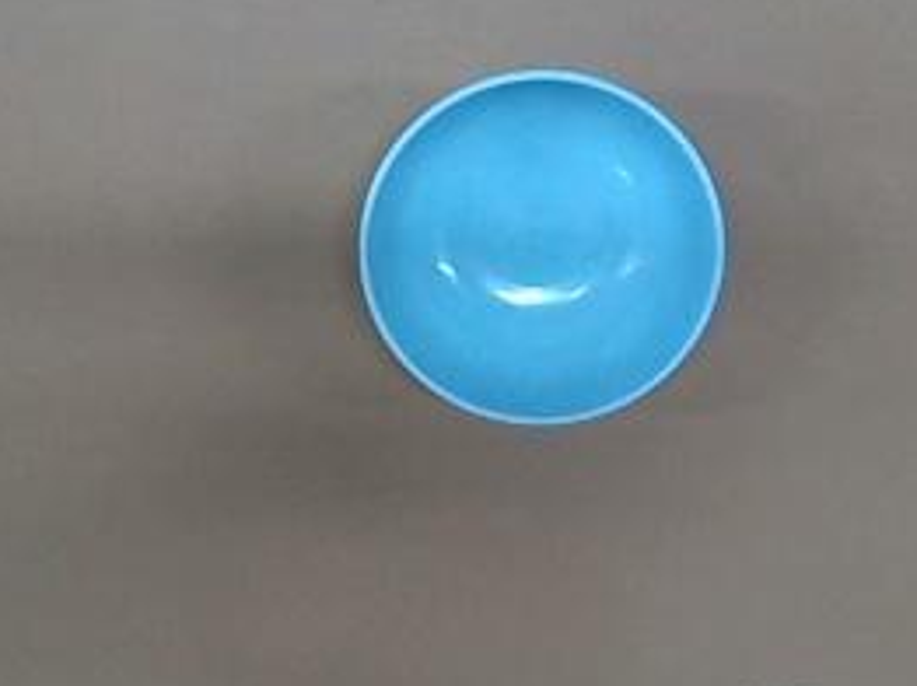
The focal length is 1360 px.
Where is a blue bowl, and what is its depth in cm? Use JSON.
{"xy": [547, 246], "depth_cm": 55.2}
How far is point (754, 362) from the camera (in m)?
0.567
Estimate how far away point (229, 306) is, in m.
0.563
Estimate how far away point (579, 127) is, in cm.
53.7
